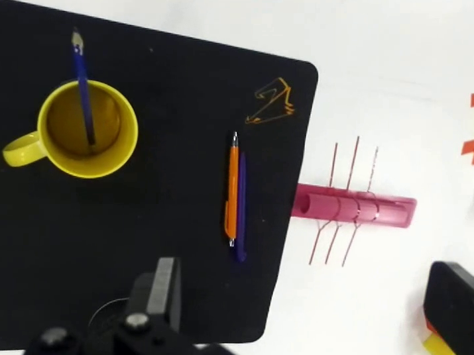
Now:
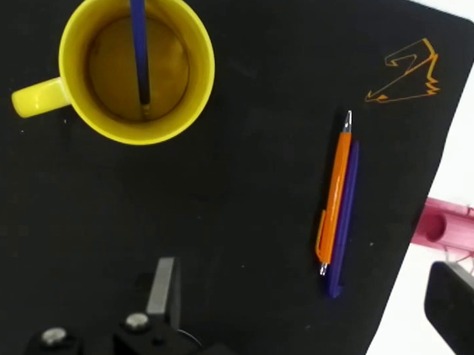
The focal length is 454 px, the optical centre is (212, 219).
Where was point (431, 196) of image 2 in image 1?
[300, 183]
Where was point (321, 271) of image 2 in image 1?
[231, 244]
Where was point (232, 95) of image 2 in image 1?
[152, 129]
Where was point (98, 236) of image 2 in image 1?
[67, 239]
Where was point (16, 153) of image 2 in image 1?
[0, 186]
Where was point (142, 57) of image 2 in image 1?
[88, 119]
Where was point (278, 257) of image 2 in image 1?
[199, 238]
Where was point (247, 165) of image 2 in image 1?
[168, 176]
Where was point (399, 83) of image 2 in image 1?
[267, 109]
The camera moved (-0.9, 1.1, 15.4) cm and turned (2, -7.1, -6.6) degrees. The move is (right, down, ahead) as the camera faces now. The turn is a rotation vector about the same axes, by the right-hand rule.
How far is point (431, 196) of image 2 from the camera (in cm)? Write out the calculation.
In image 1: (300, 183)
Lens distortion: small
Corrected for the turn = (300, 183) rotated by (-2, 7.1, 6.6) degrees = (363, 212)
Disparity in x = 363 - 431 = -68 px
Pixels from centre = 363 - 212 = 151 px
Depth = (focal length · move right - pixels from centre · move ahead) / disparity = (454 · (-0.9) - 151 · 15.4) / (-68) = (-408.6 - 2325.4) / (-68) = -2734 / (-68) = 40.2 cm
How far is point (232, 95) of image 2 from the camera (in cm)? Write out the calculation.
In image 1: (152, 129)
Lens distortion: small
Corrected for the turn = (152, 129) rotated by (-2, 7.1, 6.6) degrees = (218, 143)
Disparity in y = 143 - 95 = 48 px
Pixels from centre = 143 - 219 = -76 px
Depth = (focal length · move down - pixels from centre · move ahead) / disparity = (454 · 1.1 - (-76) · 15.4) / 48 = (499.4 - (-1170.4)) / 48 = 1669.8 / 48 = 34.8 cm
